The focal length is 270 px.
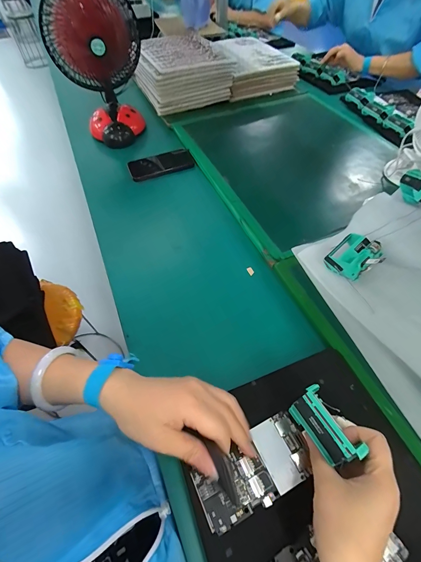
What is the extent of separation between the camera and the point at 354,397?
0.347m

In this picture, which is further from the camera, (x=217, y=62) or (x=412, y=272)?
(x=217, y=62)

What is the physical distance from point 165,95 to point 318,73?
0.530 meters

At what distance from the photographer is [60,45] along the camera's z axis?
0.491m

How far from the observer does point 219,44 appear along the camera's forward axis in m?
0.799

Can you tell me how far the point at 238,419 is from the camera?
27.8cm

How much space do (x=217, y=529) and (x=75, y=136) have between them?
2.588 feet

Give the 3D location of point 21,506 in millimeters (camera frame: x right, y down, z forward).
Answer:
(-132, 157, 192)

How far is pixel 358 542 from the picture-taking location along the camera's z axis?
0.215m

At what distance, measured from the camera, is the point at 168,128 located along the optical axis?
753mm

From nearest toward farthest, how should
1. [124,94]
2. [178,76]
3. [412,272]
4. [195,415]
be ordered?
[195,415] < [412,272] < [178,76] < [124,94]

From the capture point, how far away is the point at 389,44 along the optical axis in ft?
2.639

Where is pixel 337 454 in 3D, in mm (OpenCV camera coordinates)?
(114, 156, 247)

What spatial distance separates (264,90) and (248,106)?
10.0 cm

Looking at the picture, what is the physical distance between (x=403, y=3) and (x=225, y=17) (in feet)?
1.929

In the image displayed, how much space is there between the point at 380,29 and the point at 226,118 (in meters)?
0.551

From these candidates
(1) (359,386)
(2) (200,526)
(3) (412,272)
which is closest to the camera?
(2) (200,526)

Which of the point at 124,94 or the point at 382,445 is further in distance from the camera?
the point at 124,94

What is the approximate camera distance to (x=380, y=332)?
389 mm

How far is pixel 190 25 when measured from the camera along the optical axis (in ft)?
3.101

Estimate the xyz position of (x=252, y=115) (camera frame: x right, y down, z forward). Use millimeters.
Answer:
(119, -469, 777)

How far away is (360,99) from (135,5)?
0.687 meters

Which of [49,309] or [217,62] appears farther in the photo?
[49,309]
